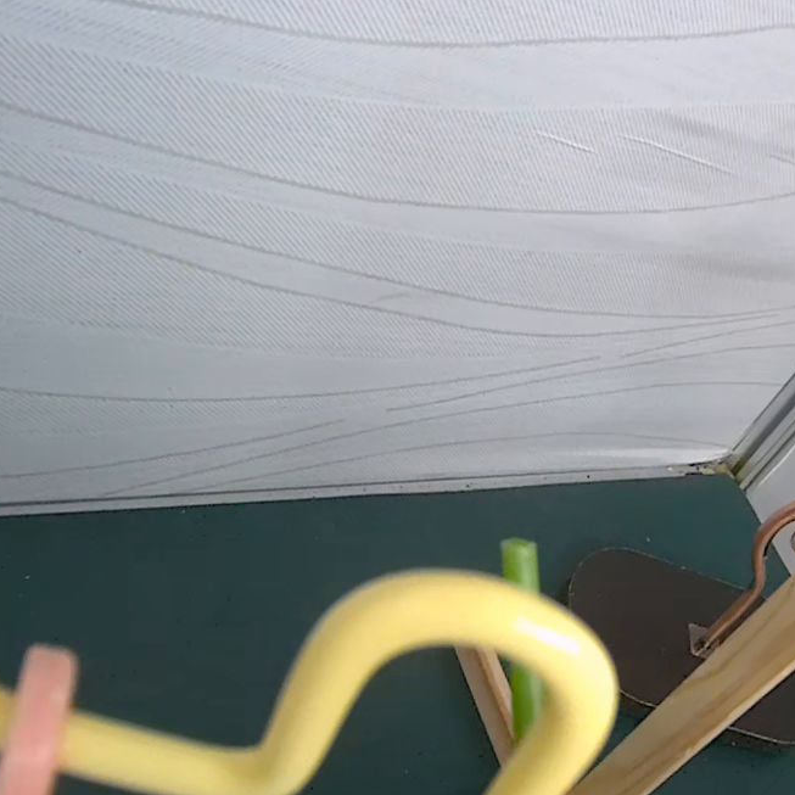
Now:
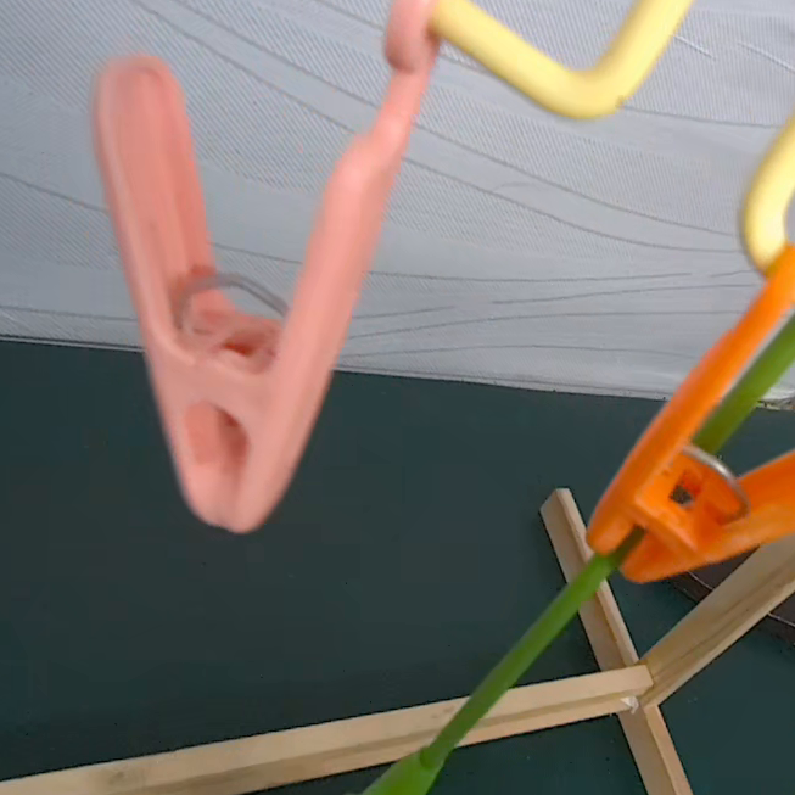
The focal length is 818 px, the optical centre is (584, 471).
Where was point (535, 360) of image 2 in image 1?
[441, 461]
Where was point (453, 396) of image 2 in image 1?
[350, 515]
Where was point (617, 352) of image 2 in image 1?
[531, 441]
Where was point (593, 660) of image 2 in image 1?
out of view
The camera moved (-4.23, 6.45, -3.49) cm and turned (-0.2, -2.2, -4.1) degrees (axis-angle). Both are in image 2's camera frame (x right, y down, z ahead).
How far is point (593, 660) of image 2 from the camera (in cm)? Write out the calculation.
In image 1: out of view, so can't triangulate
Estimated depth ≈ 50.1 cm
